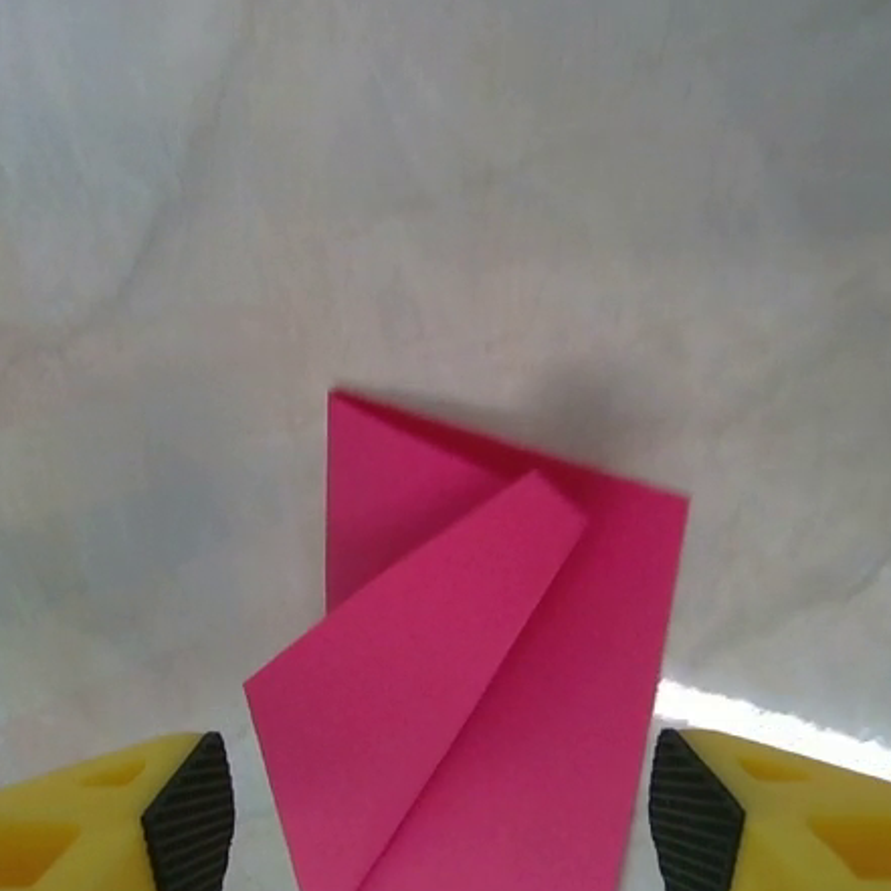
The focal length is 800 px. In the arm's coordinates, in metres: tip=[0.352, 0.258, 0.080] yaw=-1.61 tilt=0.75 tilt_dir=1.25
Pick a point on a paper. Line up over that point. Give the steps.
Paper: pixel (538, 584)
Where the gripper would land: (694, 588)
Error right in the image: about -0.026 m
Error up in the image: about -0.002 m
Image right, in the arm's axes = (cos(yaw), sin(yaw)) = (cos(-1.61), sin(-1.61)) = (-0.039, -0.999)
Image up, in the arm's axes = (-sin(yaw), cos(yaw)) = (0.999, -0.039)
Move = error right * image right + error up * image up = -0.026 * (-0.039, -0.999) + (-0.002) * (0.999, -0.039) = (-0.001, 0.026) m
New position = tip + move = (0.352, 0.258) + (-0.001, 0.026) = (0.351, 0.284) m
Distance to move = sqrt((-0.001)^2 + 0.026^2) = 0.026 m
Lined up before moving (within 0.02 m)? 0.026 >= 0.02, so no
